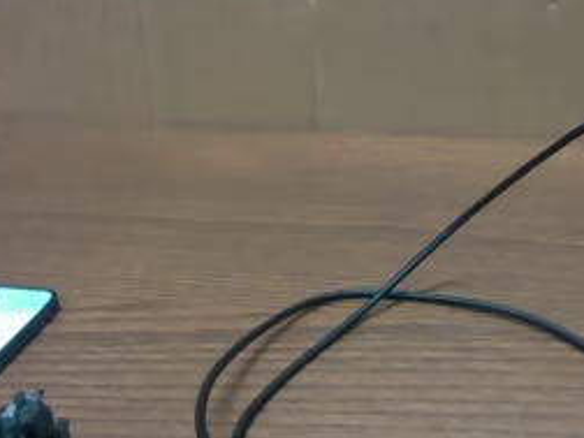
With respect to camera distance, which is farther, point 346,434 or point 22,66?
point 22,66

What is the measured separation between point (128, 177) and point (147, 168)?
2.0 cm

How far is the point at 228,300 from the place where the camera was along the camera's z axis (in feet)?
1.48

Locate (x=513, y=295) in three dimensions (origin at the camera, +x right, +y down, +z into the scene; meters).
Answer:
(0.127, 0.044, 0.420)

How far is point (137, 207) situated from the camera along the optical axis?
55.8cm

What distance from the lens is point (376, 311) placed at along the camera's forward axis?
0.42 metres

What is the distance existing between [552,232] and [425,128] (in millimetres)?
186

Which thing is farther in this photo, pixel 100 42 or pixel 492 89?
pixel 100 42

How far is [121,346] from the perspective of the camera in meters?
0.42

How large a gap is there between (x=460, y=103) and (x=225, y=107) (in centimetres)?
20.5

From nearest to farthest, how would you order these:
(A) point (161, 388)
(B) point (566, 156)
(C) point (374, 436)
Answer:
(C) point (374, 436)
(A) point (161, 388)
(B) point (566, 156)

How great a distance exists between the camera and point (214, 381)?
38.8 cm

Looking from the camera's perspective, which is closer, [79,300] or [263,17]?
[79,300]

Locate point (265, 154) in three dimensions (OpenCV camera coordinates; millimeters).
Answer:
(-19, -53, 621)

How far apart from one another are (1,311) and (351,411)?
0.673 feet

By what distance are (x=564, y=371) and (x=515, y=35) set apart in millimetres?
308

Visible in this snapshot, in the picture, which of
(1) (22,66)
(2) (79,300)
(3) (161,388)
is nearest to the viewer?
(3) (161,388)

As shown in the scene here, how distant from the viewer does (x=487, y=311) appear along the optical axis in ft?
1.35

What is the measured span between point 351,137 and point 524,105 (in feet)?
0.49

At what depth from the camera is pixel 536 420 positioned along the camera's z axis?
1.108 feet

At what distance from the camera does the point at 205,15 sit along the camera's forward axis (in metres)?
0.64

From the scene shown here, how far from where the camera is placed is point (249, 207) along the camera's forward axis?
544 millimetres

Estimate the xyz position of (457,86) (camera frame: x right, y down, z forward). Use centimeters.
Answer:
(13.7, -10.9, 60.4)
